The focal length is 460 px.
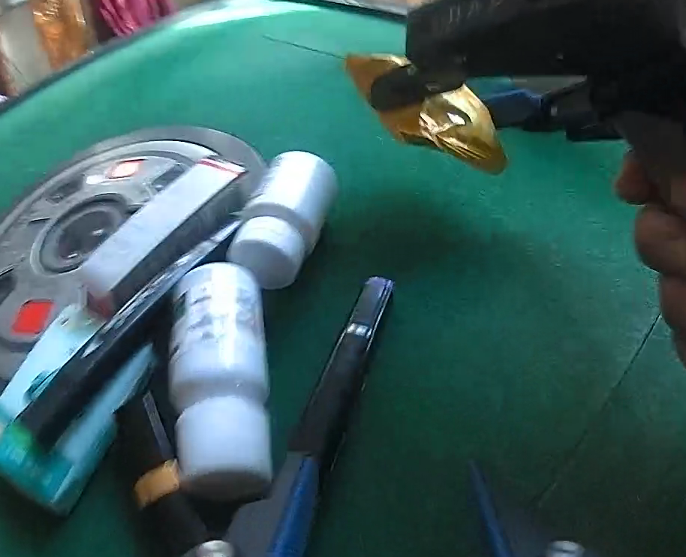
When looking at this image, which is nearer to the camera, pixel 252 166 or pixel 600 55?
pixel 600 55

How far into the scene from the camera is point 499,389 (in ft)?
0.519

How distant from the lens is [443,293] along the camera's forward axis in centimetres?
19.1

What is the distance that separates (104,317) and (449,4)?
16.9cm

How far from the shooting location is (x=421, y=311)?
185 mm

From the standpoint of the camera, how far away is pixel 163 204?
0.660ft

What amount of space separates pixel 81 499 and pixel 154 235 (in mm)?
110

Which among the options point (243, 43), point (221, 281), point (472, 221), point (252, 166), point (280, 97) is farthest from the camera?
point (243, 43)

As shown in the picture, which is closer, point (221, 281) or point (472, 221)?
point (221, 281)

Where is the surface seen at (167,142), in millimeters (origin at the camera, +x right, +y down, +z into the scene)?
(-123, -97, 299)

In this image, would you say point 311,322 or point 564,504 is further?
point 311,322

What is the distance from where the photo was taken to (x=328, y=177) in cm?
20.9

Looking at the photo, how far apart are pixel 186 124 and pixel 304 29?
8.83 inches

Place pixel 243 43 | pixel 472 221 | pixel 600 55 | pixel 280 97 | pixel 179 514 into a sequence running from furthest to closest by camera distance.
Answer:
pixel 243 43 → pixel 280 97 → pixel 472 221 → pixel 179 514 → pixel 600 55

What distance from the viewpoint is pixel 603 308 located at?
180mm

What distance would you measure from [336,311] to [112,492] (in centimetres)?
11.3

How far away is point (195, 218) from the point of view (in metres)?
0.197

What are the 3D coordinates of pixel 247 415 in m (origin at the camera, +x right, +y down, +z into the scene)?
(-0.030, 0.041, 0.135)

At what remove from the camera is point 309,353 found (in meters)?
0.175

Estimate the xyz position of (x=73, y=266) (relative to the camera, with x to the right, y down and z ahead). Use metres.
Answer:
(-0.146, -0.011, 0.220)

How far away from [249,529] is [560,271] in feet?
0.570

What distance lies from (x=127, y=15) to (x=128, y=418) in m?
1.170

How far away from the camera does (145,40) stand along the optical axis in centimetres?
51.5
